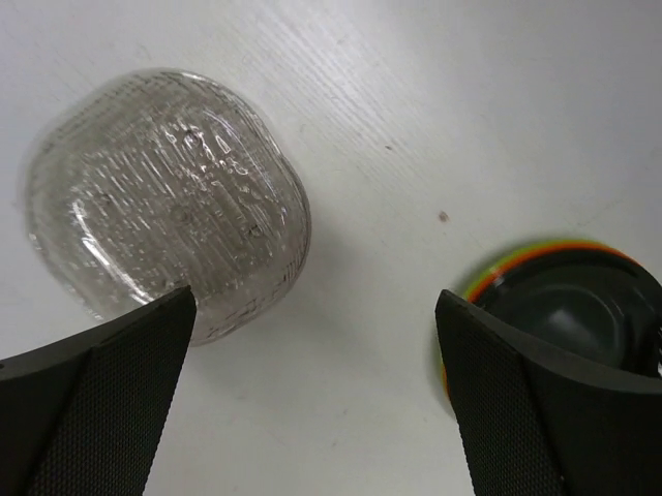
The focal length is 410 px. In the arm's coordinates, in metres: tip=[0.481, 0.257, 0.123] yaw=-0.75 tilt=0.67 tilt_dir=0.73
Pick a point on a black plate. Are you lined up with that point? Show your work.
Black plate: at (564, 305)
Spot straight below the gripper: (308, 243)
Error right in the image ≈ 0.161 m
Error up in the image ≈ -0.038 m
Image right, in the arm's axes = (cos(yaw), sin(yaw)) = (cos(-0.75), sin(-0.75)) = (0.732, -0.682)
Image up, in the arm's axes = (-sin(yaw), cos(yaw)) = (0.682, 0.732)
Move = error right × image right + error up × image up = 0.161 × (0.732, -0.682) + (-0.038) × (0.682, 0.732) = (0.092, -0.138) m
Goal = tip + move = (0.481, 0.257) + (0.092, -0.138) = (0.573, 0.119) m
Distance to move = √(0.092² + (-0.138)²) = 0.166 m
Lined up (within 0.02 m)? 0.166 ≥ 0.02, so no
